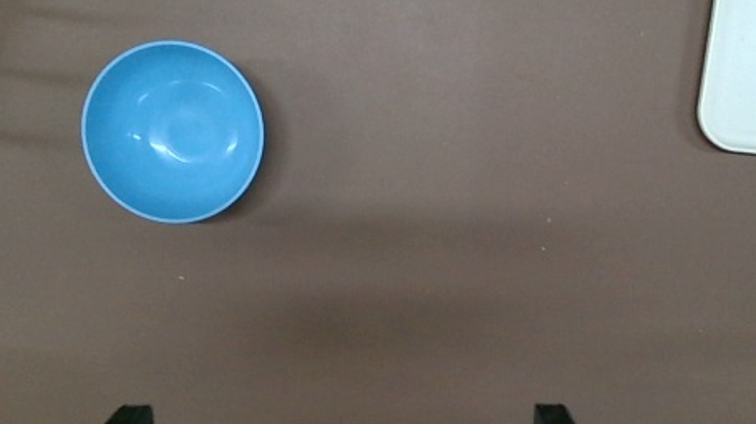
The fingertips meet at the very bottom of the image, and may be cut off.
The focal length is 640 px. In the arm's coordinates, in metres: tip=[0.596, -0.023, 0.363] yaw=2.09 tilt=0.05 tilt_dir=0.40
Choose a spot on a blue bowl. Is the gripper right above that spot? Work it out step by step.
Blue bowl: pixel (173, 120)
Where the gripper would land: (377, 189)
Offset right in the picture: about -0.160 m
Offset up in the picture: about 0.061 m
Picture right, in the arm's axes = (cos(yaw), sin(yaw)) = (cos(2.09), sin(2.09)) = (-0.496, 0.868)
Picture up, in the arm's axes = (-sin(yaw), cos(yaw)) = (-0.868, -0.496)
Move = offset right * picture right + offset up * picture up = -0.160 * (-0.496, 0.868) + 0.061 * (-0.868, -0.496) = (0.026, -0.169) m
New position = tip + move = (0.596, -0.023) + (0.026, -0.169) = (0.622, -0.192) m
Length of the move = sqrt(0.026^2 + (-0.169)^2) = 0.171 m
Lined up (within 0.02 m)? 0.171 >= 0.02, so no
